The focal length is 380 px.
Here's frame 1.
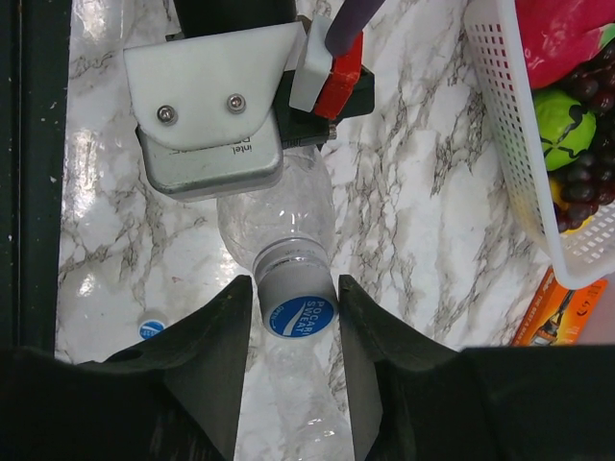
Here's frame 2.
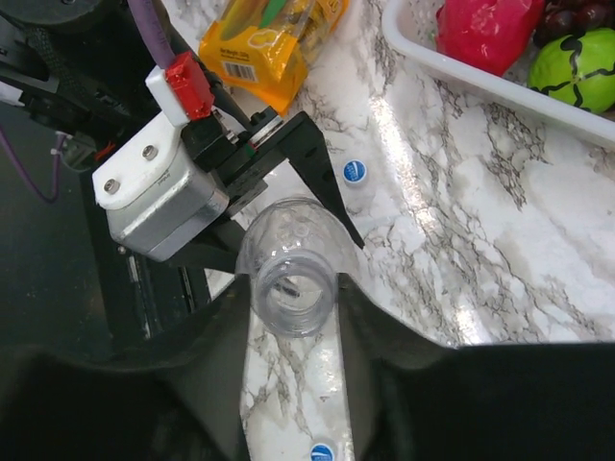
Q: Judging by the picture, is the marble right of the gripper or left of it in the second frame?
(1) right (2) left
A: 1
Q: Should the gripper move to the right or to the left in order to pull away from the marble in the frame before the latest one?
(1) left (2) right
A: 1
